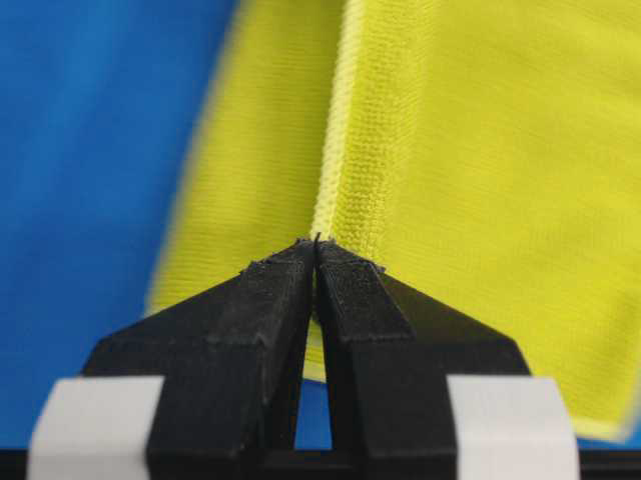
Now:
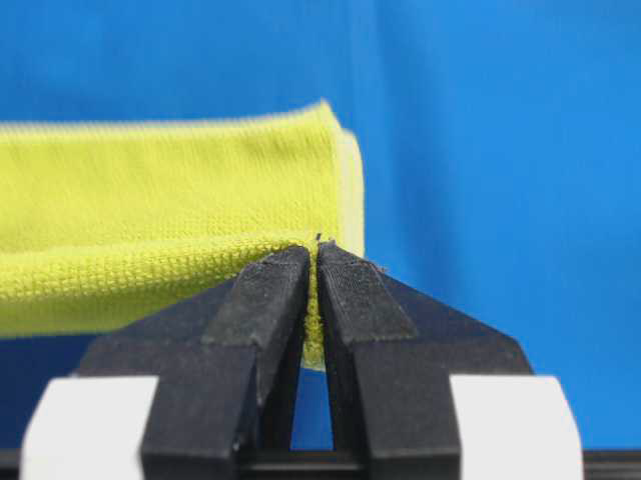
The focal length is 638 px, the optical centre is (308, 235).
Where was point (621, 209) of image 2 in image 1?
out of view
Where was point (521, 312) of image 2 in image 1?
out of view
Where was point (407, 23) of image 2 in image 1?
out of view
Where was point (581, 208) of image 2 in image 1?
out of view
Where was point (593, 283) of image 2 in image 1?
out of view
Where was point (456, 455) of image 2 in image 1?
on the gripper
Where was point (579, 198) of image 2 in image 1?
out of view
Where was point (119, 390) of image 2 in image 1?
on the gripper
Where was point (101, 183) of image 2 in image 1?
out of view
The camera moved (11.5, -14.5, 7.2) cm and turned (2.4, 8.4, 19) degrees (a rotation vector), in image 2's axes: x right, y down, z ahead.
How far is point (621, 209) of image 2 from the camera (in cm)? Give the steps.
In image 1: out of view, so can't triangulate
Depth by eye: about 19.9 cm
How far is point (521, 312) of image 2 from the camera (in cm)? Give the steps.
In image 1: out of view, so can't triangulate
Depth by eye: about 18.7 cm
